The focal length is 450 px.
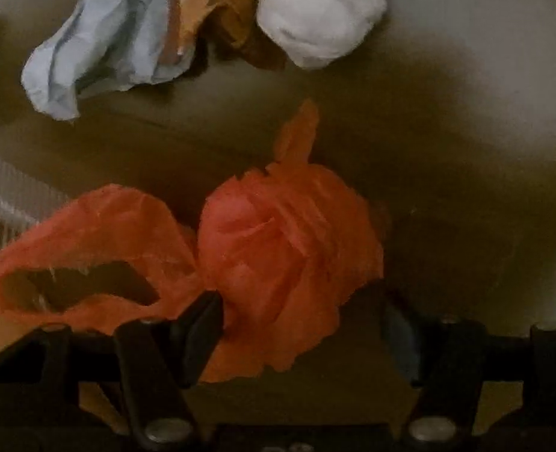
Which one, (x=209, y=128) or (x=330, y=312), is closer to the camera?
(x=330, y=312)

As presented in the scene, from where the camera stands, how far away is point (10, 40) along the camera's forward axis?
0.675 feet

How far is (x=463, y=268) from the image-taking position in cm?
17.9

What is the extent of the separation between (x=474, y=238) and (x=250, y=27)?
124mm

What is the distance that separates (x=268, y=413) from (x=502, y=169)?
0.605 feet

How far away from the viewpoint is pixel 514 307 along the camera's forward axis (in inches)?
7.05

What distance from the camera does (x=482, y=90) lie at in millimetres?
149

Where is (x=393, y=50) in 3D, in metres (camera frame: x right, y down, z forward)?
(0.043, -0.066, 0.155)

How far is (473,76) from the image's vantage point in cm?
14.8

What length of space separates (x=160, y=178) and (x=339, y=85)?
3.70 inches

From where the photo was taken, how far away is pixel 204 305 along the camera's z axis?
11.8 centimetres

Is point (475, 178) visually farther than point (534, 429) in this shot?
Yes

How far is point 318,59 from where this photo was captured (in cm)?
14.9

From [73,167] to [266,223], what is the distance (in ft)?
0.441

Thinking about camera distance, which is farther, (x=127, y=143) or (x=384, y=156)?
(x=127, y=143)

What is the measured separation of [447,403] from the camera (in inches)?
2.50

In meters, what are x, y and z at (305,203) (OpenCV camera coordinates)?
(0.009, -0.007, 0.139)
